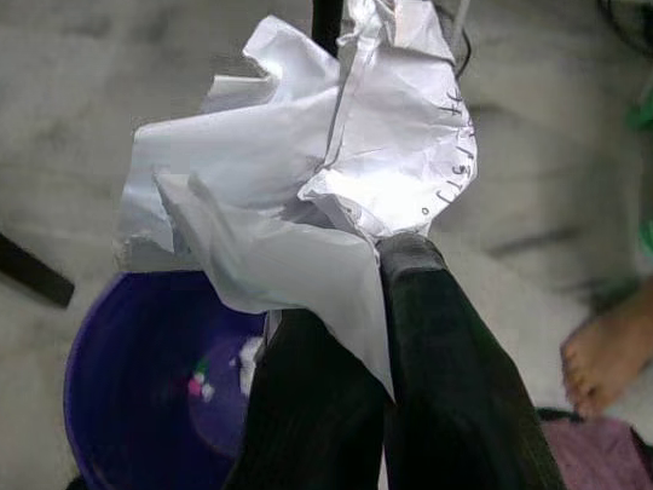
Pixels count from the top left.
Length of the straight line joining the crumpled white paper seen at x=302, y=203 and point x=496, y=249, in mm? No need to be exact.

766 millimeters

How far from the camera would you say the crumpled white paper seen at x=302, y=203 is, in mm? No need to be exact.

98 millimeters

which one is more distant point x=600, y=467 or point x=627, y=241

point x=627, y=241

Which one is closer up, point x=496, y=249 or point x=429, y=33?

point x=429, y=33

